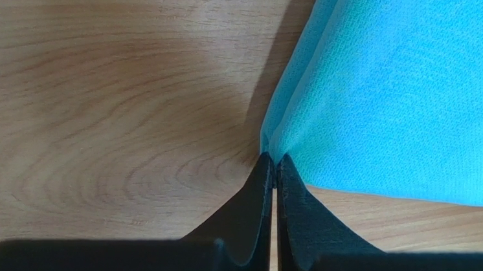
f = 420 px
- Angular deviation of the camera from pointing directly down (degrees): 39
